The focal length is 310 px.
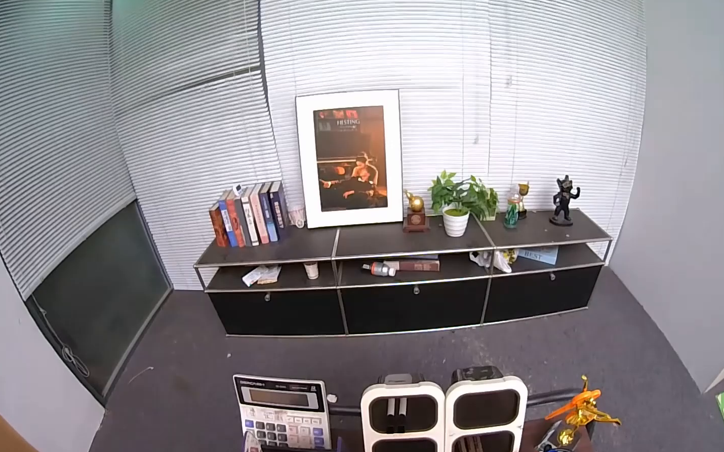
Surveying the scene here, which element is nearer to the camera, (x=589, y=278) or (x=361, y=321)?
(x=589, y=278)

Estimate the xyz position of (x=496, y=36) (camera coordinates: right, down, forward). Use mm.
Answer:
(630, -942, 1215)

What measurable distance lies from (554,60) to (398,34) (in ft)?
2.660

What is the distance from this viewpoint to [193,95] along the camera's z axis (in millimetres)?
1419

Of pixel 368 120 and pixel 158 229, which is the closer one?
pixel 368 120

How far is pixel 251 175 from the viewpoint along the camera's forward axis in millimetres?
1620

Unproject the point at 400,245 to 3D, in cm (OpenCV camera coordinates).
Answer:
(18.4, 9.3, 149.4)

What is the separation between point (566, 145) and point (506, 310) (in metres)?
0.964

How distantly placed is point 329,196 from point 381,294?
0.646 meters

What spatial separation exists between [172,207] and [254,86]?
3.079 feet

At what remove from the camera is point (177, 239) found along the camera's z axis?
6.149 feet

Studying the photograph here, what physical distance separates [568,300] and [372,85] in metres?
1.532

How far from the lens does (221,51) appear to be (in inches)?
50.78

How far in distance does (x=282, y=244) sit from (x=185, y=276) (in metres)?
1.056

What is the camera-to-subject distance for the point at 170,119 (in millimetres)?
1483

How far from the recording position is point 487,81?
134.3 cm

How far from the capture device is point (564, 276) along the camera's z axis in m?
1.349

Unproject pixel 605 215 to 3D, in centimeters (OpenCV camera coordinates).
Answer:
(152.3, -9.6, 152.4)

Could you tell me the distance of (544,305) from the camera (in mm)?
1424

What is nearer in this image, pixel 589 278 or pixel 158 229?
pixel 589 278

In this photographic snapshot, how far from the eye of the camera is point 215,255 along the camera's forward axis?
1.477 metres
